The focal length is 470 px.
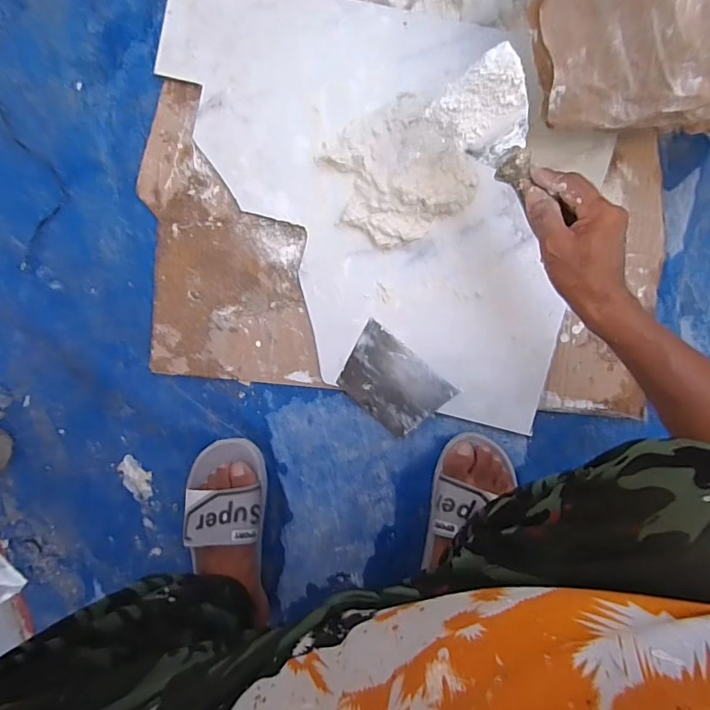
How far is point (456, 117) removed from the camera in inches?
17.72

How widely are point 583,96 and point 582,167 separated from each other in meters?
0.15

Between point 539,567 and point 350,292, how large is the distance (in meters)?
0.41

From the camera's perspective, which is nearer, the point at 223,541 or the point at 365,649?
the point at 365,649

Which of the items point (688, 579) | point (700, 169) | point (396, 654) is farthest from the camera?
point (700, 169)

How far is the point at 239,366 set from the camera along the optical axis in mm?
662

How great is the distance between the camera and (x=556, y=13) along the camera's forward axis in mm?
454

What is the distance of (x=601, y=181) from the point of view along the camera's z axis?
1.989ft

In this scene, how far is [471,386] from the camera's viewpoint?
62.6 centimetres

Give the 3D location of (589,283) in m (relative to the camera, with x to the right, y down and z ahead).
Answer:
(0.204, -0.062, 0.408)

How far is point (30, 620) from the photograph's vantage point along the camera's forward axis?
0.73m

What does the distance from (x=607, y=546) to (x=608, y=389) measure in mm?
407

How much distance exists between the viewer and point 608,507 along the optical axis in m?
0.29

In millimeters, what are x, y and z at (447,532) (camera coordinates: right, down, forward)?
(117, 225, 592)

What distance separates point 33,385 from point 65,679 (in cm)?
46.1

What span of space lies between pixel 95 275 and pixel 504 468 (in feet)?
2.08

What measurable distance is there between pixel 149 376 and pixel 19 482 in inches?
10.96

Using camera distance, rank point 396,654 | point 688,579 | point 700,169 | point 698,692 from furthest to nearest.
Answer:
point 700,169
point 396,654
point 688,579
point 698,692

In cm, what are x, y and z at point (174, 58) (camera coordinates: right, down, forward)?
(-24.2, -39.8, 62.6)

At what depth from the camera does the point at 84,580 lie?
0.72 m

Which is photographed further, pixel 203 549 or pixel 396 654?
pixel 203 549

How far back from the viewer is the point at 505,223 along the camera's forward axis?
0.60m

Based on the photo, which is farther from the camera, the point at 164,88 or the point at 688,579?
the point at 164,88
